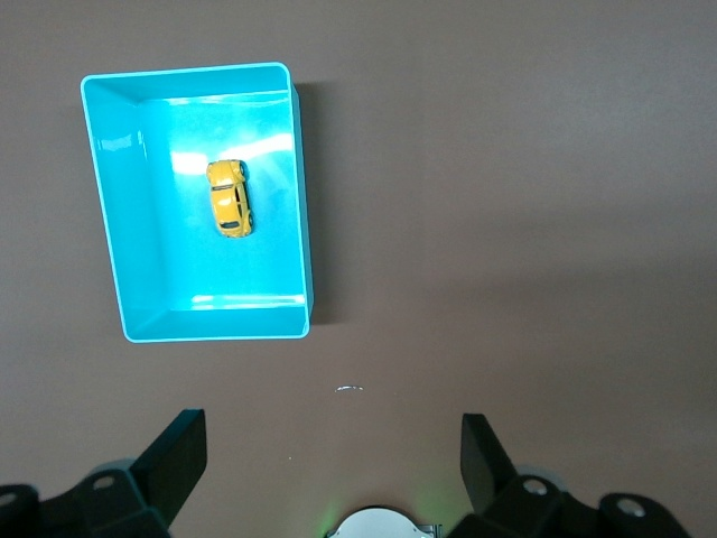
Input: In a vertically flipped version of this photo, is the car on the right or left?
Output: left
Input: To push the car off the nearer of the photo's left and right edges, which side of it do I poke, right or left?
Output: right
